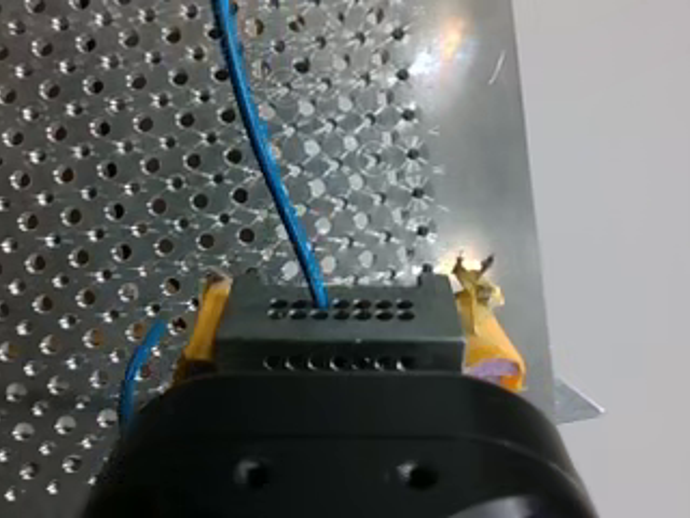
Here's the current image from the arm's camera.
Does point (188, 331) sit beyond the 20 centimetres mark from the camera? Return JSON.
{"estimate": true}

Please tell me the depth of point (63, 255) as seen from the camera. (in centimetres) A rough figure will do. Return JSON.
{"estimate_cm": 31}

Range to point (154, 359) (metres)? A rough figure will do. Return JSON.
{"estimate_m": 0.32}

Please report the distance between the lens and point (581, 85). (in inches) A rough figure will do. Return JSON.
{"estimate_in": 14}

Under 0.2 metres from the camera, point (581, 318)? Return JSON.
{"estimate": false}

